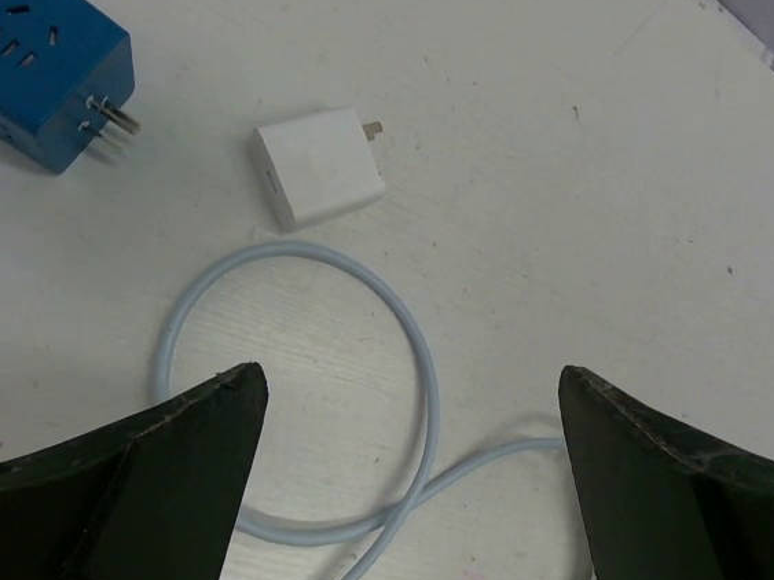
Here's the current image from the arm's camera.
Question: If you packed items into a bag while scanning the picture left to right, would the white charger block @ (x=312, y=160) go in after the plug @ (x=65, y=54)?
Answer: yes

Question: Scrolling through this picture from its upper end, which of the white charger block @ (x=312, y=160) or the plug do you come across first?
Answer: the plug

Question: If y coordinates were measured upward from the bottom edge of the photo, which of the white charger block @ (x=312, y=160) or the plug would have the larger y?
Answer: the plug

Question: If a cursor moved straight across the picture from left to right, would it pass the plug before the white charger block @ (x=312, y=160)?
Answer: yes

